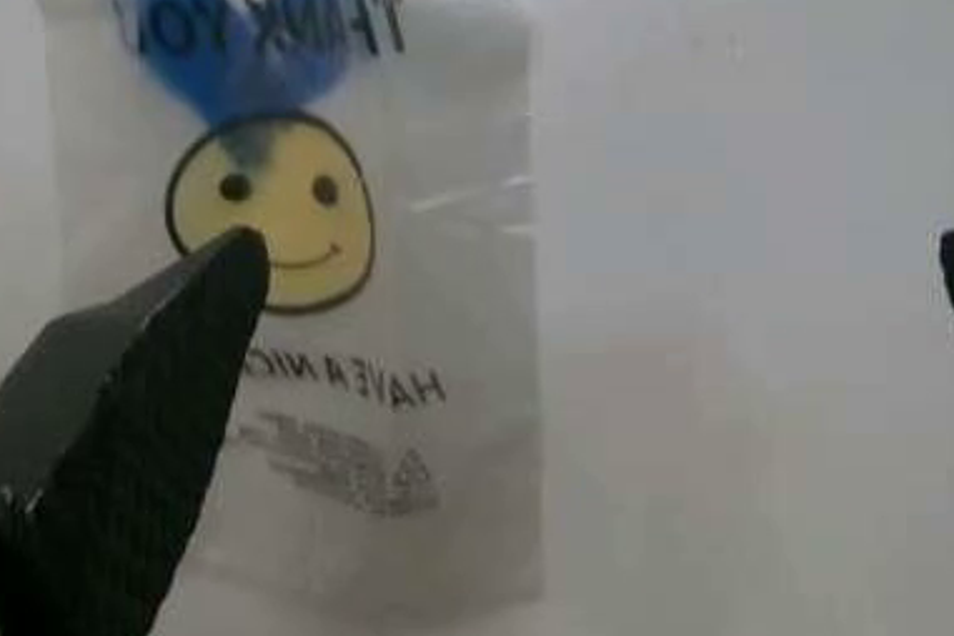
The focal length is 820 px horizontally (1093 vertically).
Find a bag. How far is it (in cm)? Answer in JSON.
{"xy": [311, 81], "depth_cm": 43.5}
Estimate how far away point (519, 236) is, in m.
0.437
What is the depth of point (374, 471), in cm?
47.5
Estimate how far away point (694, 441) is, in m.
0.447
